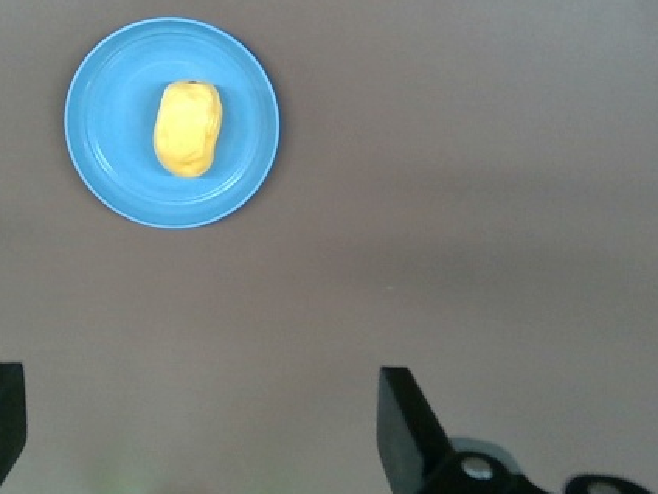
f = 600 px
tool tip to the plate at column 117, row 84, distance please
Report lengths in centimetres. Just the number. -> 43.7
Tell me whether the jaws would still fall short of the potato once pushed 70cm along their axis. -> no
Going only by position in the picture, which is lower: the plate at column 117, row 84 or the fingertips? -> the fingertips
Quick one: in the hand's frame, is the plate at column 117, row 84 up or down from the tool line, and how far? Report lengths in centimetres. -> up by 8.4
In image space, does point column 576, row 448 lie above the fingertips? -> no
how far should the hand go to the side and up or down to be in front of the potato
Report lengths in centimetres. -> left by 3.6, then up by 5.9
